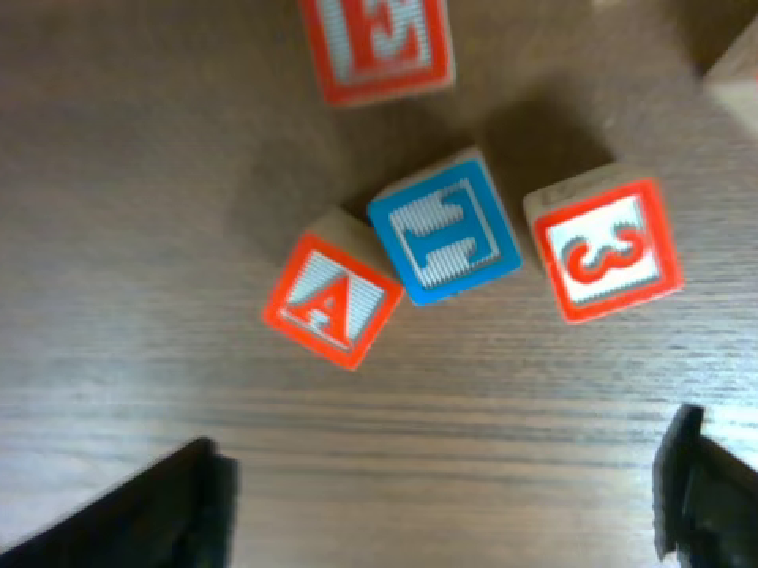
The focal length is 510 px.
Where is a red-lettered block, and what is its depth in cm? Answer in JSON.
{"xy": [338, 292], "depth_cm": 13.7}
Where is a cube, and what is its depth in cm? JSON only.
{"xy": [436, 213], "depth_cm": 12.8}
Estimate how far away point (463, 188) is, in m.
0.125
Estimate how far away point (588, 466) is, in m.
0.185
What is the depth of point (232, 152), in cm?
15.8
